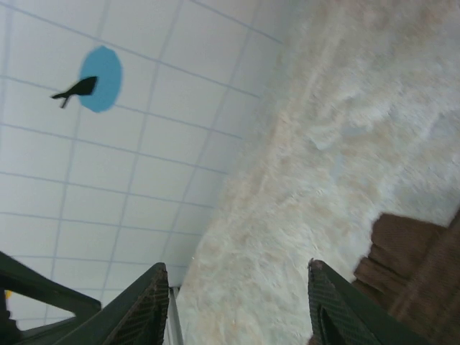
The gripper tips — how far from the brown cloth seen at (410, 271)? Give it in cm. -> Distance from the claw tips to the brown cloth is estimated at 9.8 centimeters.
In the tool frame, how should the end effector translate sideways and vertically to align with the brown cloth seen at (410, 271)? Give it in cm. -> To center the brown cloth seen at (410, 271) on the tool axis, the gripper moves 8.6 centimeters to the right and 3.2 centimeters down.
